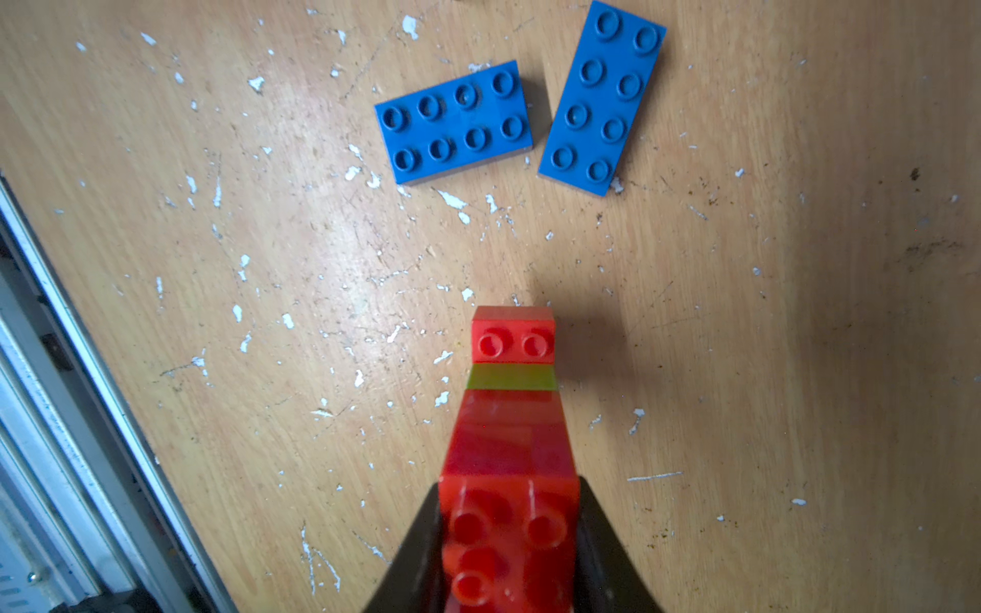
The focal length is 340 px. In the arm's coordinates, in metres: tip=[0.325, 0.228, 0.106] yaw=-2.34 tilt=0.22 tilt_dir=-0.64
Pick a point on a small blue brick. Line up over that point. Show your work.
Small blue brick: pixel (621, 41)
Going straight down, the gripper lands at: (498, 500)
Gap right in the picture ≈ 0.045 m
Gap up in the picture ≈ 0.132 m
Picture right, in the arm's axes = (cos(yaw), sin(yaw)) = (cos(-2.34), sin(-2.34)) = (-0.696, -0.718)
Picture up, in the arm's axes = (-sin(yaw), cos(yaw)) = (0.718, -0.696)
Move = gap right × picture right + gap up × picture up = 0.045 × (-0.696, -0.718) + 0.132 × (0.718, -0.696) = (0.063, -0.124) m
Target = tip + move = (0.325, 0.228) + (0.063, -0.124) = (0.388, 0.104) m
Distance to move = √(0.063² + (-0.124)²) = 0.139 m
Already lined up (within 0.02 m)? 0.139 ≥ 0.02, so no
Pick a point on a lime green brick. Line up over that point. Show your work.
Lime green brick: pixel (526, 377)
Going straight down, the gripper lands at: (498, 500)
Gap right in the picture ≈ 0.009 m
Gap up in the picture ≈ 0.021 m
Picture right, in the arm's axes = (cos(yaw), sin(yaw)) = (cos(-2.34), sin(-2.34)) = (-0.696, -0.718)
Picture up, in the arm's axes = (-sin(yaw), cos(yaw)) = (0.718, -0.696)
Move = gap right × picture right + gap up × picture up = 0.009 × (-0.696, -0.718) + 0.021 × (0.718, -0.696) = (0.009, -0.021) m
Target = tip + move = (0.325, 0.228) + (0.009, -0.021) = (0.334, 0.207) m
Distance to move = √(0.009² + (-0.021)²) = 0.023 m
Already lined up (within 0.02 m)? 0.023 ≥ 0.02, so no
